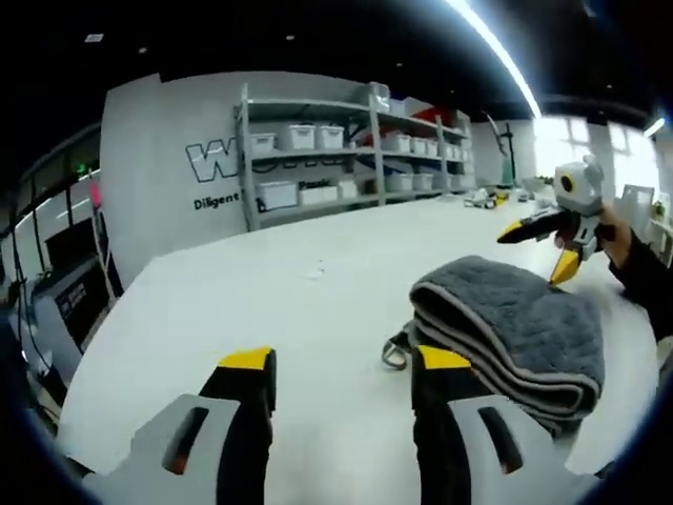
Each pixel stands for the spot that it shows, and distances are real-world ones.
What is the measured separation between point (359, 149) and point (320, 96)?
3.940ft

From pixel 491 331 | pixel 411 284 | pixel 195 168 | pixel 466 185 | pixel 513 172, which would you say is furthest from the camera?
pixel 466 185

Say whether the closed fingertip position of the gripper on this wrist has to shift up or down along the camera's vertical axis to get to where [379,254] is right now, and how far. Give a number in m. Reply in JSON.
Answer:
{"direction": "up", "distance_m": 0.047}

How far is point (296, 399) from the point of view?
15.1 cm

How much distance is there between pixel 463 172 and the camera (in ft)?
13.952

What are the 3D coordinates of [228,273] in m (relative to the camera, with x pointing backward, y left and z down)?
(-0.451, 0.248, 0.046)

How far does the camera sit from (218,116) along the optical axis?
1.939m

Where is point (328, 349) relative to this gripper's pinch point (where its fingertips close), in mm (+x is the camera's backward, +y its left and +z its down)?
(-86, 9, 48)

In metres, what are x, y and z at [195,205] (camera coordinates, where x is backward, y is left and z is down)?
(-2.049, 1.603, -0.514)

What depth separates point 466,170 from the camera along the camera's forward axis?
429.6 cm

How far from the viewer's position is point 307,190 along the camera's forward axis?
2399 millimetres

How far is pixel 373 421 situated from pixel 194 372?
0.600 ft

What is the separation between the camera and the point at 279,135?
2.014 meters

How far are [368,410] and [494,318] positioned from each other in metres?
0.118

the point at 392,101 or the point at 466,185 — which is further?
the point at 466,185

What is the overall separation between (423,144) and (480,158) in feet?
9.265

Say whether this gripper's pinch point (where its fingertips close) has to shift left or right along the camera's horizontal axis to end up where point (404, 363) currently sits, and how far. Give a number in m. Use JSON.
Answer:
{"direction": "right", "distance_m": 0.059}

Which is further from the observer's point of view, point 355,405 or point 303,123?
point 303,123

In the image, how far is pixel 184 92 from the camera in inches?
63.29

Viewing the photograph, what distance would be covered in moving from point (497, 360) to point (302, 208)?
236.0cm

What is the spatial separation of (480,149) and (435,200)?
4.748 metres

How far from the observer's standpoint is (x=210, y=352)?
20.5 centimetres

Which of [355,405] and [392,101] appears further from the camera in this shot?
[392,101]

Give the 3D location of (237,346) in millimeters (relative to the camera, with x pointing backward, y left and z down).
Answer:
(-218, 117, 107)

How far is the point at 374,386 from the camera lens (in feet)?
0.519

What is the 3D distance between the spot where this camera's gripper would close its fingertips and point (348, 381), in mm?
74

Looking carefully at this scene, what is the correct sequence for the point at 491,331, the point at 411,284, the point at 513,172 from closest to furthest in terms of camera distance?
1. the point at 491,331
2. the point at 411,284
3. the point at 513,172
